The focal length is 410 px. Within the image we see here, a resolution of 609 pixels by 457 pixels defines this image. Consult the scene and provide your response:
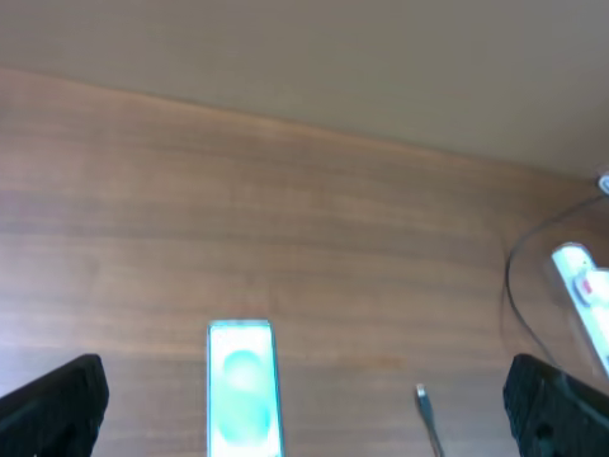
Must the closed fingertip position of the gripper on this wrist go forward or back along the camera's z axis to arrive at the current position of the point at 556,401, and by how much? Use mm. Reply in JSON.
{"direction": "back", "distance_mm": 19}

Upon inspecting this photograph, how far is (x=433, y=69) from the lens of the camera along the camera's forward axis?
595 mm

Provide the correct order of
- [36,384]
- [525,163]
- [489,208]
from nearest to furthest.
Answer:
1. [36,384]
2. [489,208]
3. [525,163]

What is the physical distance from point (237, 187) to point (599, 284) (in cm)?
53.8

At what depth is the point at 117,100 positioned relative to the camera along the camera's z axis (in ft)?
1.861

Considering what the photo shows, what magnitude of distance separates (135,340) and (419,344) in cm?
32.7

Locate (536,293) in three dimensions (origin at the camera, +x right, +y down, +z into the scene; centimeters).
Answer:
(34.9, 9.8, 61.1)

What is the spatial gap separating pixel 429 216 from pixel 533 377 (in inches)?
22.29

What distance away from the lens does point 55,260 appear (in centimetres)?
43.2

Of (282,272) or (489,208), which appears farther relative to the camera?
(489,208)

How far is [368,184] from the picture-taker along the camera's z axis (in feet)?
2.049

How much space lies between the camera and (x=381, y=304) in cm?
52.1

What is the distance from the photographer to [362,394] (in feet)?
1.485

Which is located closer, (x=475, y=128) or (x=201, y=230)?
(x=201, y=230)

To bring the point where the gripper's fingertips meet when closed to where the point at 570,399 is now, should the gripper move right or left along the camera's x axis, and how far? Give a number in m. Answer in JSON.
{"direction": "right", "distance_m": 0.047}

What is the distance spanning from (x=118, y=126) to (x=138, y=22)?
5.23 inches

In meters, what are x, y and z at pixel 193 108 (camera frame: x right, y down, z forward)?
(-0.161, -0.174, 0.600)

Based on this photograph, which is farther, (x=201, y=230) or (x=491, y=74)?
(x=491, y=74)

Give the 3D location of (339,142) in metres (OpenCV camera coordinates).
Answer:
(0.056, -0.136, 0.655)

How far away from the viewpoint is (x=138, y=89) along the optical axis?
1.956 feet

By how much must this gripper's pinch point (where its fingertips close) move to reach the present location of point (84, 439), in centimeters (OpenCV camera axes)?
(-4.6, 1.0, -1.0)

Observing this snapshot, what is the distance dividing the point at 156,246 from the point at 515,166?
0.649 m

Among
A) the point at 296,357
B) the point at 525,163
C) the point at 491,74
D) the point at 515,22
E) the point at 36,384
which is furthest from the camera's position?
the point at 525,163

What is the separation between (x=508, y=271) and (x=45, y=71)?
719 millimetres

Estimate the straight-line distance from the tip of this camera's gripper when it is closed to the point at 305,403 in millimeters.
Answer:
367

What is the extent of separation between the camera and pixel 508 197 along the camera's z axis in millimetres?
711

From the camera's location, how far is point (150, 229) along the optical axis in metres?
0.483
